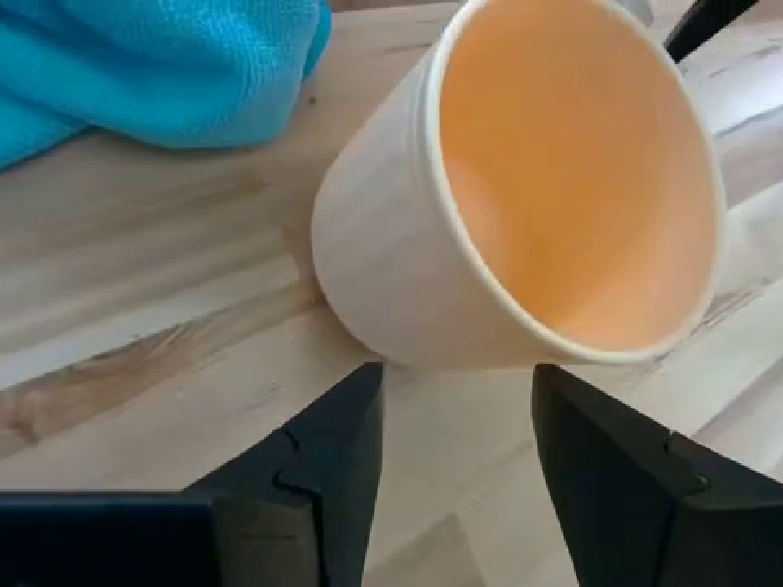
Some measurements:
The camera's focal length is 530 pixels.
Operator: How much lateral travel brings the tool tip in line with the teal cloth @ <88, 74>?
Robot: About 9.3 centimeters to the left.
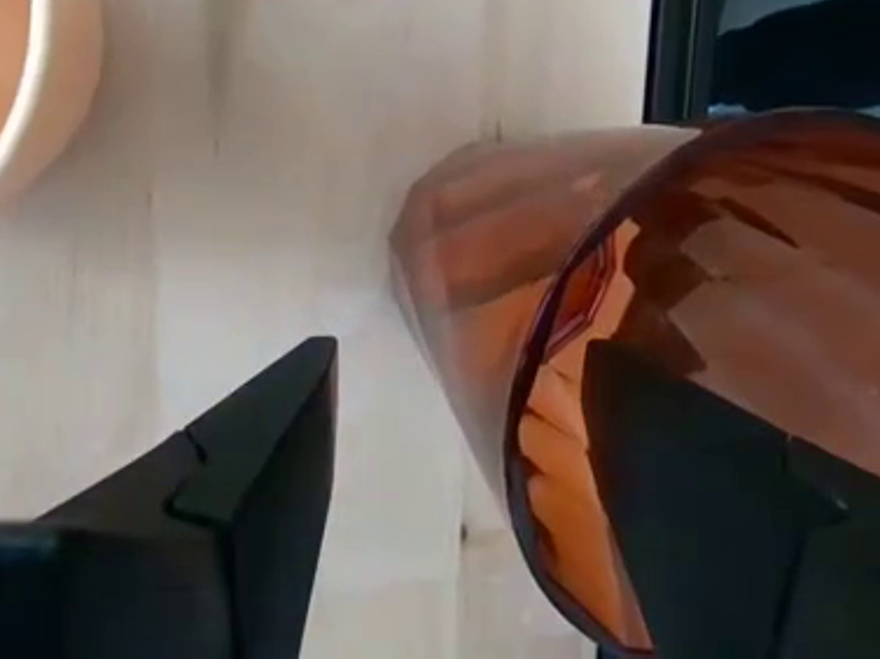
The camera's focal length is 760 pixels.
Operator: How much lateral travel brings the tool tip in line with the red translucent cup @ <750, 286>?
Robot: About 6.2 centimeters to the right.
